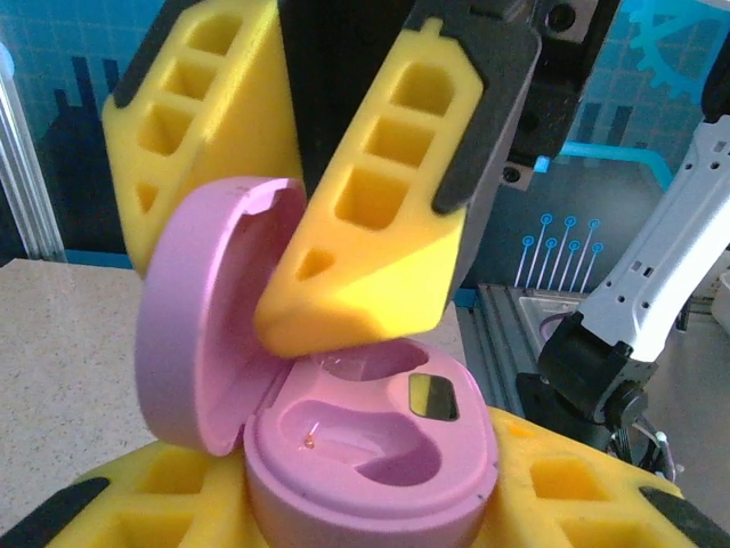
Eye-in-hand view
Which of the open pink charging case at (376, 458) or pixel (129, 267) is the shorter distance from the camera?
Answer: the open pink charging case at (376, 458)
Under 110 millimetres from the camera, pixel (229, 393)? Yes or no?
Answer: yes
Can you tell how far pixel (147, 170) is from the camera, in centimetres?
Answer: 8.1 centimetres
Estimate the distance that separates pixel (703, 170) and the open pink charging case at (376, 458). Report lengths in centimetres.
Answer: 38.2 centimetres
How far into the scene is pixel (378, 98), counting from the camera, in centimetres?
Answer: 7.8 centimetres
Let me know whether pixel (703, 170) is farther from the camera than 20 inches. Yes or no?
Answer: no
